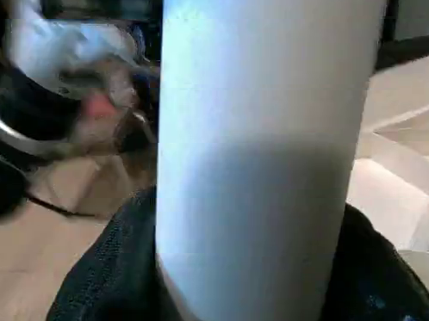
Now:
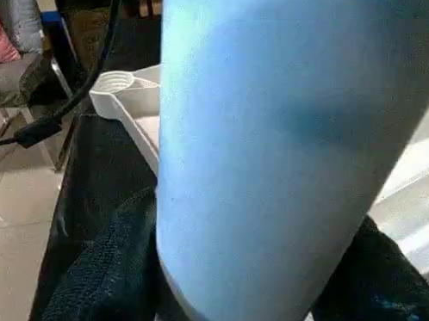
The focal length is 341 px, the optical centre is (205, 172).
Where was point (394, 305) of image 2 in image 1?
on the gripper
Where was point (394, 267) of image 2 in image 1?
on the gripper
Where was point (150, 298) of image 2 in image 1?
on the gripper
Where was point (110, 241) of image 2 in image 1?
on the gripper
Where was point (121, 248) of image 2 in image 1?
on the gripper
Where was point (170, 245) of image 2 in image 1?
on the gripper
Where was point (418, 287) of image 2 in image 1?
on the gripper
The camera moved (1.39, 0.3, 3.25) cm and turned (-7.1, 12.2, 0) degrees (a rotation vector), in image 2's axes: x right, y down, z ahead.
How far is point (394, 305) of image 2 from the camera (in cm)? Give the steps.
Match in image 1: it moves with the camera, so can't triangulate
Depth: about 6.1 cm
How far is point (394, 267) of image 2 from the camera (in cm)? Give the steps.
Match in image 1: it moves with the camera, so can't triangulate
Depth: about 6.7 cm
